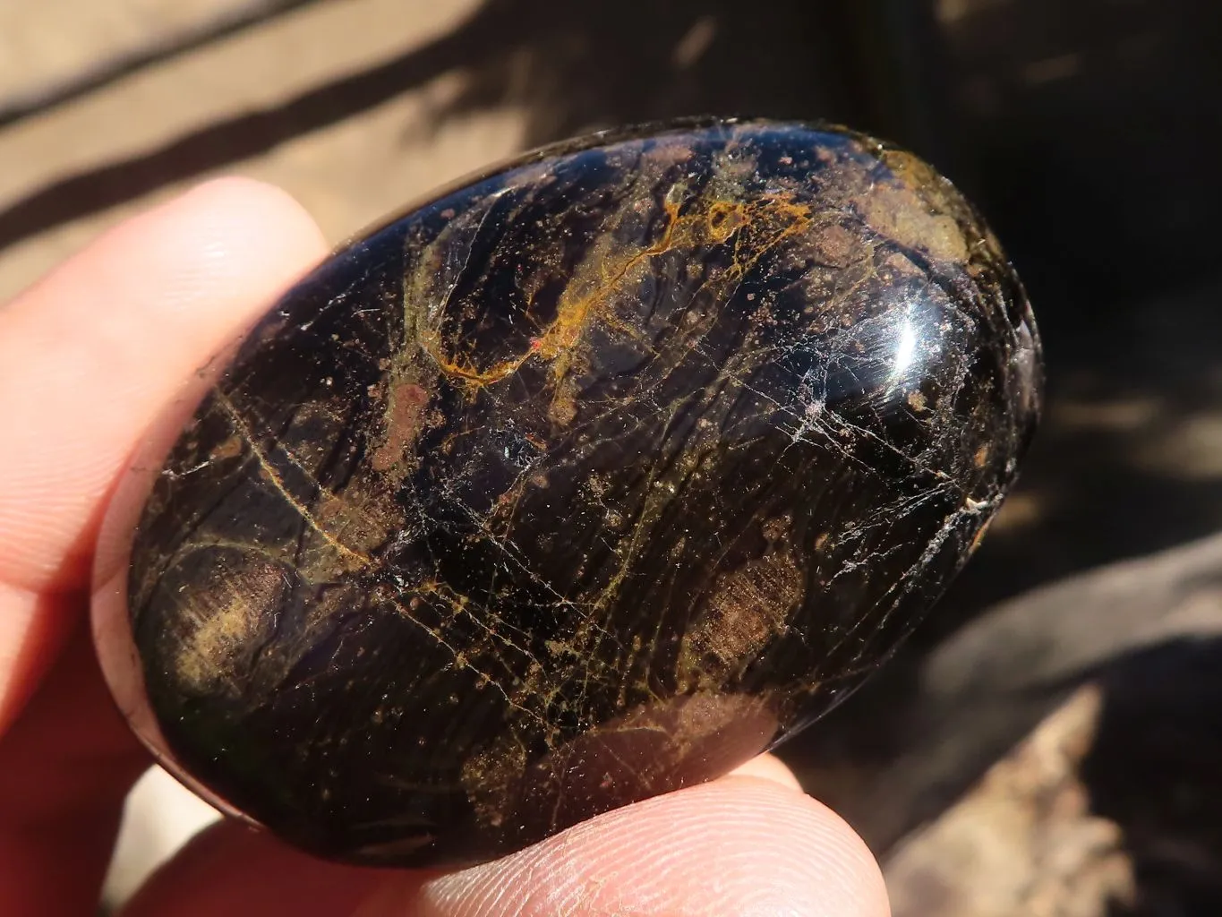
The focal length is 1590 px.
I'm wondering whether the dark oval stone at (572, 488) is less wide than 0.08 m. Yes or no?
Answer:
yes
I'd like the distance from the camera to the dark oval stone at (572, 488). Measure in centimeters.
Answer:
9.5 cm
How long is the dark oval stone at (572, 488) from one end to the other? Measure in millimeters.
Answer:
60 mm
